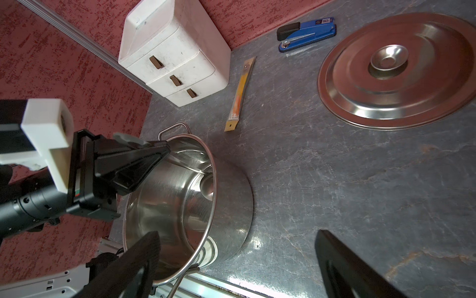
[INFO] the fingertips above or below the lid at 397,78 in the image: below
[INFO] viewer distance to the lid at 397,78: 0.325 m
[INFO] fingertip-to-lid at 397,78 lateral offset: 0.315 m to the right
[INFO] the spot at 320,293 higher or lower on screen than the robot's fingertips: lower
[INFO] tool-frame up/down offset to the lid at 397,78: 0.055 m up
